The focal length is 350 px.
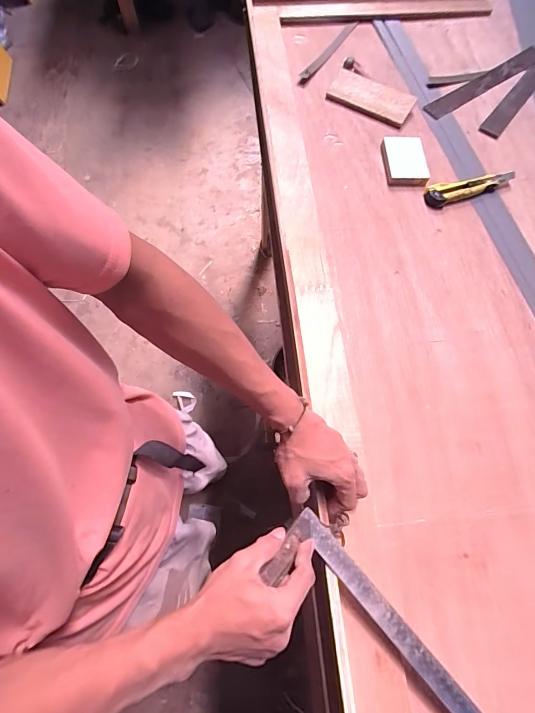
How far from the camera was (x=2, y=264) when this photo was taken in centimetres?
21.2

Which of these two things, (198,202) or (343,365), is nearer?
(343,365)

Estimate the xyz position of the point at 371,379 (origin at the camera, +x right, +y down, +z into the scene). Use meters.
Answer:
(0.159, 0.029, 0.551)

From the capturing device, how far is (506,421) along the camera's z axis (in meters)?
0.553

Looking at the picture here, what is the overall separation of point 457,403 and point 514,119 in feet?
2.311

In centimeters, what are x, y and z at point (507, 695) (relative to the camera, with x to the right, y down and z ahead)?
(27.9, 38.9, 46.2)

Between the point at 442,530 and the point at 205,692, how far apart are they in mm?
1075

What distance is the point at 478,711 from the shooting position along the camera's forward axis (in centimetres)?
43.9

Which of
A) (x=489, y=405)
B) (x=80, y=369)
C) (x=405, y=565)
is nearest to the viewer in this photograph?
(x=80, y=369)

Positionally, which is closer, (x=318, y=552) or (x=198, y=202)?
(x=318, y=552)

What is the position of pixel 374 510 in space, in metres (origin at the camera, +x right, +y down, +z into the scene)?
(0.144, 0.202, 0.502)

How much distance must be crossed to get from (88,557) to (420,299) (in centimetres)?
57.9

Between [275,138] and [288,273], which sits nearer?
[288,273]

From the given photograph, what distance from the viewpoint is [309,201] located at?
25.07 inches

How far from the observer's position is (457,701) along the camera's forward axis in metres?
0.434

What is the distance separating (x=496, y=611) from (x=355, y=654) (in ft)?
0.622

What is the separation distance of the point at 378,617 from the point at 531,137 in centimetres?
95.1

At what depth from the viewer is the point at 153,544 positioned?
0.480m

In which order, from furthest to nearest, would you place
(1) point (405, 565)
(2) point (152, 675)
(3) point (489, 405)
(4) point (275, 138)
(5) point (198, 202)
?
(5) point (198, 202) → (4) point (275, 138) → (3) point (489, 405) → (1) point (405, 565) → (2) point (152, 675)

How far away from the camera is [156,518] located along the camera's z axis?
18.68 inches

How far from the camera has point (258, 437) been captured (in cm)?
132.7

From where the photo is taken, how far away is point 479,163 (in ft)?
2.251

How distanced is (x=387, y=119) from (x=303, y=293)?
500 mm
